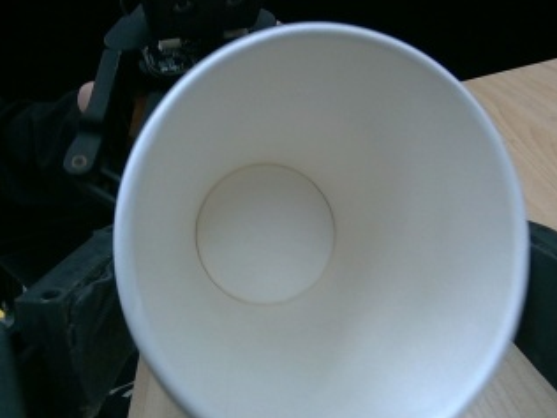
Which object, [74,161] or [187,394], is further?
[74,161]

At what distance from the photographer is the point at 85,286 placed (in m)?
0.07

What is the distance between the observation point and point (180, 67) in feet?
0.52

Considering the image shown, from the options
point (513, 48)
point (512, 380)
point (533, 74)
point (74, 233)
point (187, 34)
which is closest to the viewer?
point (187, 34)

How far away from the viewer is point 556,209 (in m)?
0.28

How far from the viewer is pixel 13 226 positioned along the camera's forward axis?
36.2cm

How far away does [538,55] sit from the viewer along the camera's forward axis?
0.93 meters

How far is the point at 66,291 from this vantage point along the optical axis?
6.2 cm

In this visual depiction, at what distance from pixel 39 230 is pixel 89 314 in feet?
1.19

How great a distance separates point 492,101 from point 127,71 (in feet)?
1.32

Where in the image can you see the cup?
(267, 235)

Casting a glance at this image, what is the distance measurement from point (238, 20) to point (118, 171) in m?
0.08

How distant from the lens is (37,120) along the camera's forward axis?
10.77 inches

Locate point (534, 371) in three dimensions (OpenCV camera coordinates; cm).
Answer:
(13.2, 8.3, 19.3)

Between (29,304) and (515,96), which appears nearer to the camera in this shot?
(29,304)

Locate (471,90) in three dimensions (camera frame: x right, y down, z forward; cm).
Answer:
(23.1, -14.1, 44.9)

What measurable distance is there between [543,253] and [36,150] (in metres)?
0.32

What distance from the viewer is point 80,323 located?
0.06 metres
